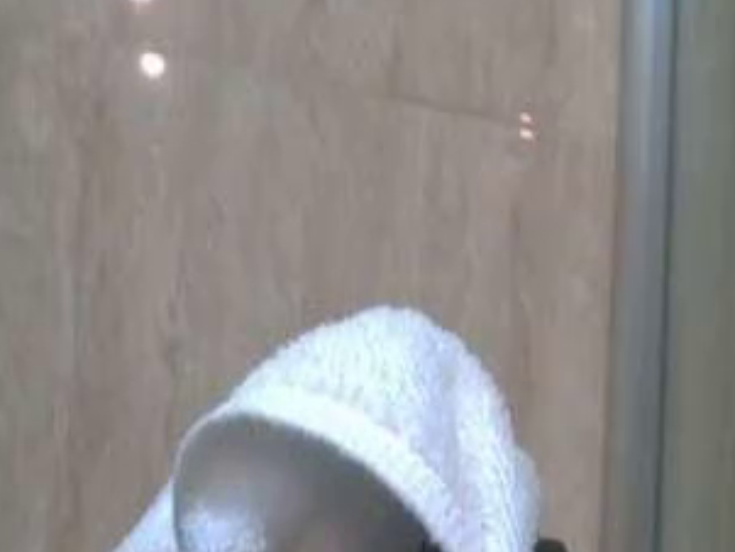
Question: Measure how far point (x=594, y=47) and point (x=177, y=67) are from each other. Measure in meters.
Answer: 0.335 meters

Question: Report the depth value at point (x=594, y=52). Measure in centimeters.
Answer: 65.3 centimeters

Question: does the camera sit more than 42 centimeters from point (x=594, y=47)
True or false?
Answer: true

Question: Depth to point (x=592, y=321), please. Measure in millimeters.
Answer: 657 millimeters

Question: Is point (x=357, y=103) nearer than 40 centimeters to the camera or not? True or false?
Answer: false

